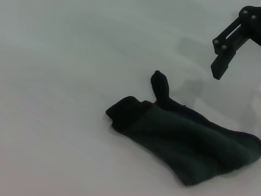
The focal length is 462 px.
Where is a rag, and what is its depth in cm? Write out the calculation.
Position in the image: (189, 140)
Opposite edges: (125, 97), (233, 169)
Span in the image = √((233 - 125)² + (169 - 97)²) = 130 px
Physical span ≈ 11.4 cm
Depth = focal length · physical span / span in the image = 462 · 11.4 / 130 = 40.5 cm
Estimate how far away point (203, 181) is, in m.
0.399
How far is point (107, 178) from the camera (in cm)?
38.5
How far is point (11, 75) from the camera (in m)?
0.476
